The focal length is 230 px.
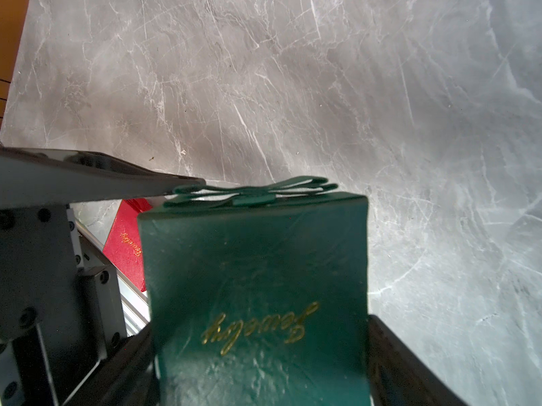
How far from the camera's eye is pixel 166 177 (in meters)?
0.107

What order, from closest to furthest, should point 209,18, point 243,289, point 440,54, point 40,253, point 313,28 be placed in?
point 243,289 → point 40,253 → point 440,54 → point 313,28 → point 209,18

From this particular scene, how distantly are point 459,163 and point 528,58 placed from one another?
90 mm

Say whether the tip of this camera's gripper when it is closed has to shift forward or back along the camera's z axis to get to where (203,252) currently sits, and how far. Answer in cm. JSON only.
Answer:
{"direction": "back", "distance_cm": 1.7}

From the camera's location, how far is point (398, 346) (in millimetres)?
78

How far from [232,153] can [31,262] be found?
8.06 inches

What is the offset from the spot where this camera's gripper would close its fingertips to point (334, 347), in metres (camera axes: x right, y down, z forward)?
(0.026, 0.003, -0.008)

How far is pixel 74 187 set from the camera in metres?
0.089

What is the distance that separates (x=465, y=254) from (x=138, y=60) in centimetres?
44.4

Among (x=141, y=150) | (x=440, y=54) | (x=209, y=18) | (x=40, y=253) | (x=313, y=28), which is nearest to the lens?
(x=40, y=253)

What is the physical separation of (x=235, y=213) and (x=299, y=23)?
25.1cm

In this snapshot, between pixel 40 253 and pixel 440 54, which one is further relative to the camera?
pixel 440 54

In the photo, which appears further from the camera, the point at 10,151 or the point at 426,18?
the point at 426,18

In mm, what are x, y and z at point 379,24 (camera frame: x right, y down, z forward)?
(106, -163, 221)

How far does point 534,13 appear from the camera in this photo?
18.8 cm

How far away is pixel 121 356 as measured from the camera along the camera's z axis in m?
0.071

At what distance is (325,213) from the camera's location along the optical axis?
0.083m

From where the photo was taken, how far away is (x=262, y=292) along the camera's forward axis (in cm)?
8.3

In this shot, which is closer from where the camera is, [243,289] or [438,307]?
[243,289]

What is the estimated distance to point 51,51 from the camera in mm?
363

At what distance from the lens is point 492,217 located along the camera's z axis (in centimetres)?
20.8

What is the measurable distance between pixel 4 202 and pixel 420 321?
310mm

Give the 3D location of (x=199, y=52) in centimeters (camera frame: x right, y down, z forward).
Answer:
(-9.1, -17.8, 28.2)

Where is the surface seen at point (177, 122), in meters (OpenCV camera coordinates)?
(-0.126, -0.100, 0.300)

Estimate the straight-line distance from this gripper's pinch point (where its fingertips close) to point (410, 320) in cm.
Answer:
20.9

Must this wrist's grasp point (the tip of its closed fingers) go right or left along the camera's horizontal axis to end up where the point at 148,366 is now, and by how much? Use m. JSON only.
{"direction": "left", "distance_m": 0.041}

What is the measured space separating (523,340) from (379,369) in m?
0.228
